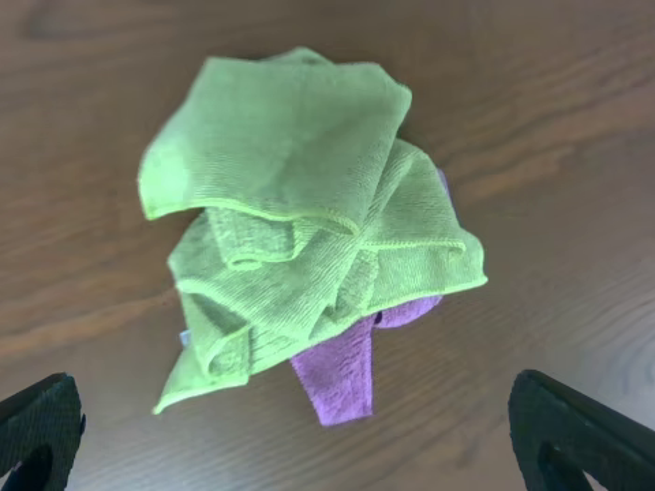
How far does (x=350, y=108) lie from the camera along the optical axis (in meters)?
0.278

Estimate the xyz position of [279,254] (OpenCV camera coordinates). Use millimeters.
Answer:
(-30, 5, 267)

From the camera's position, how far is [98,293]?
31.0cm

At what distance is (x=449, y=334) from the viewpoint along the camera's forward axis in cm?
34.5

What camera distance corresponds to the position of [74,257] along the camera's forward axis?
312 mm

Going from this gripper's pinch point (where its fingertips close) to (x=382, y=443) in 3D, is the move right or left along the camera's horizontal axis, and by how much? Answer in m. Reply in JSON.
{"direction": "right", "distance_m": 0.048}

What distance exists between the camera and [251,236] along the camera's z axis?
0.850ft

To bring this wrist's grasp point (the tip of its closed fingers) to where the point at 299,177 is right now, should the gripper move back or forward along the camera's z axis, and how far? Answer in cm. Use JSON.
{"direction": "forward", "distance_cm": 17.3}

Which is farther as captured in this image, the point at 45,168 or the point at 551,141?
the point at 551,141

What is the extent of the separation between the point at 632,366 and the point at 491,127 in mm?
216

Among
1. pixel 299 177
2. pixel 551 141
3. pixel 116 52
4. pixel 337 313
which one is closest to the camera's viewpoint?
pixel 299 177

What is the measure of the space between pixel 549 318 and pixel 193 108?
30.9 cm

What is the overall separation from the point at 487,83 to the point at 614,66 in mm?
121

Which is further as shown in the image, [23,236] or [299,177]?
[23,236]

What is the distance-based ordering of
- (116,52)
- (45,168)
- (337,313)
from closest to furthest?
1. (337,313)
2. (45,168)
3. (116,52)

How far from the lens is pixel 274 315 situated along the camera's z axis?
27.0cm

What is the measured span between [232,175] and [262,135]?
3.6cm

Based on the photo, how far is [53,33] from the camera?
33.8 cm

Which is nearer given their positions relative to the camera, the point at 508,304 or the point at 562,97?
the point at 508,304

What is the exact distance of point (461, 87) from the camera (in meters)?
0.385

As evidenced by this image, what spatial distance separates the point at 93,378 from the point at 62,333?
0.130 feet

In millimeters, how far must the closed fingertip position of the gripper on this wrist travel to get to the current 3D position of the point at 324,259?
176

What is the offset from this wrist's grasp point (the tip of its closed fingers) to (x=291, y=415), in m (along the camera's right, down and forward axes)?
(-0.018, 0.087, 0.222)

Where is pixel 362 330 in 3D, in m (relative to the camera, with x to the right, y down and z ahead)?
(0.023, 0.059, 0.312)

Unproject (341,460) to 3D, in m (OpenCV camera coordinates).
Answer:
(0.010, 0.153, 0.316)

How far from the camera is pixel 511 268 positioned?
362 millimetres

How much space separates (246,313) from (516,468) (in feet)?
0.756
